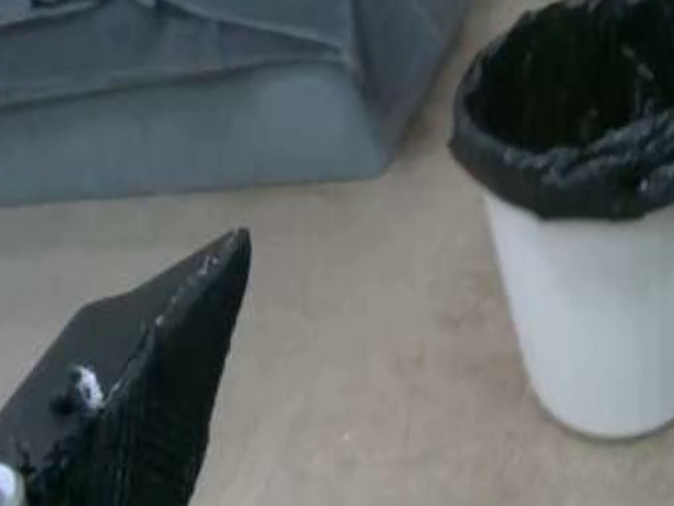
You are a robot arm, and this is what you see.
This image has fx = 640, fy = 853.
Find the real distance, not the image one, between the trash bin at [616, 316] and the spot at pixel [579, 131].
Estimated: 196 millimeters.

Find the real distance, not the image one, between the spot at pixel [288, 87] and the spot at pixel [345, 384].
Estimated: 416 millimeters.

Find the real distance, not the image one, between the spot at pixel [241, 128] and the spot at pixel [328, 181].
Estimated: 160 millimeters.

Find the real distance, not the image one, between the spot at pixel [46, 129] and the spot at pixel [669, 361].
Estimated: 1168 millimeters.

